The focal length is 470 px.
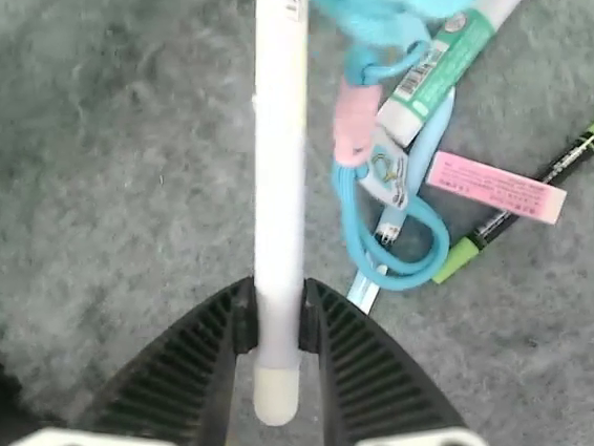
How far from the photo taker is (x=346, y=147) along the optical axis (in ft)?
0.561

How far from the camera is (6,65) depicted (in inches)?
8.08

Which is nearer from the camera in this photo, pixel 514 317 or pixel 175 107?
pixel 175 107

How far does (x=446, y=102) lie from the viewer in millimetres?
210

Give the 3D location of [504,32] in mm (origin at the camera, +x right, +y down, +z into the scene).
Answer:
(95, -87, 213)

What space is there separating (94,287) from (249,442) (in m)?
0.112

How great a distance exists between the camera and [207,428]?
0.085 metres

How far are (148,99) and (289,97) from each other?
11.3 cm

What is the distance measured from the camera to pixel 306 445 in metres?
0.249

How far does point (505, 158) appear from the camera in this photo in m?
0.225

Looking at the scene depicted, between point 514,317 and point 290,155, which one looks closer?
point 290,155

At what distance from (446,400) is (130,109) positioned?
0.180 metres

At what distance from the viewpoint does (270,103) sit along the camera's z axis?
120 mm

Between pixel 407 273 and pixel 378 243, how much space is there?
21 millimetres

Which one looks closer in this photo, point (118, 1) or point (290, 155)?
point (290, 155)

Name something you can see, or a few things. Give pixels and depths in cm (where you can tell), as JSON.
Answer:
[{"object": "green-and-white glue stick", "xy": [449, 52], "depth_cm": 19.8}, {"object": "flat pink rectangular eraser", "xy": [496, 187], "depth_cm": 20.9}, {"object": "looped light blue cord", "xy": [383, 254]}, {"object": "slim white plastic pen", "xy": [279, 156], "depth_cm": 12.2}]

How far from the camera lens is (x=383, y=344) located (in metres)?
0.105

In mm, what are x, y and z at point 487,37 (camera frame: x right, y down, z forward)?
(81, -79, 198)
